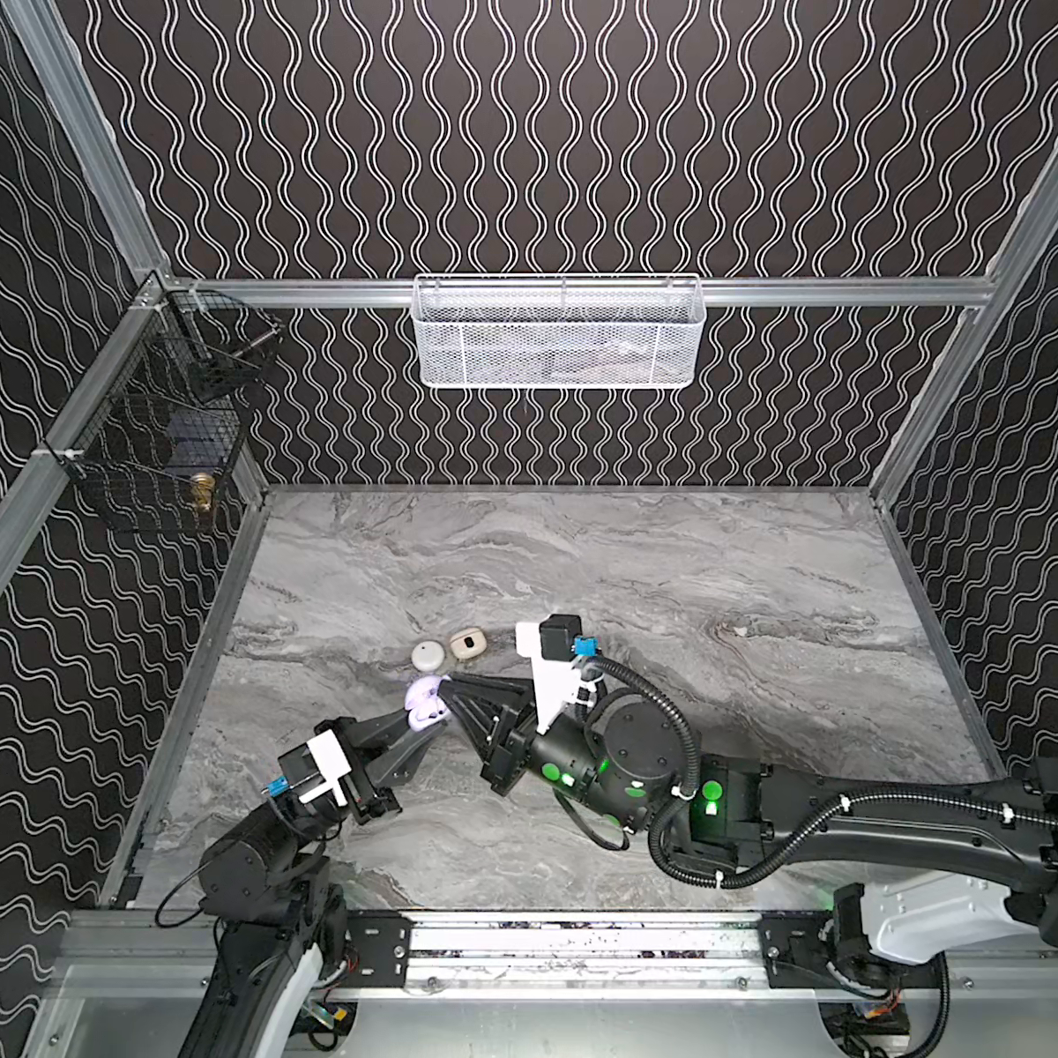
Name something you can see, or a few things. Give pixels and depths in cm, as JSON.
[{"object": "brass object in basket", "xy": [202, 481], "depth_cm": 83.4}]
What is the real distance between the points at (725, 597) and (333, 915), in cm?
72.9
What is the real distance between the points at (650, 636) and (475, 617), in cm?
27.9
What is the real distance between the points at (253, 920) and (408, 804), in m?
0.347
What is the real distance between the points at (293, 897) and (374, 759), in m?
0.154
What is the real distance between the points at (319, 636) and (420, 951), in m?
0.477
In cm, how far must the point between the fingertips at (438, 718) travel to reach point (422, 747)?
3.3
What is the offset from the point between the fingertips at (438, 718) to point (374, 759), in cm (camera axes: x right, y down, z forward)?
-5.3, 3.0, -2.8
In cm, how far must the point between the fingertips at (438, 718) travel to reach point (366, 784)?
8.4
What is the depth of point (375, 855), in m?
0.840
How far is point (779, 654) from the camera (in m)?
1.011
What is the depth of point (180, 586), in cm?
102.2
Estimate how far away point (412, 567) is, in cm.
112.0
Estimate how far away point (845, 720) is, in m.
0.948
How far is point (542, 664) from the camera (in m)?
0.522
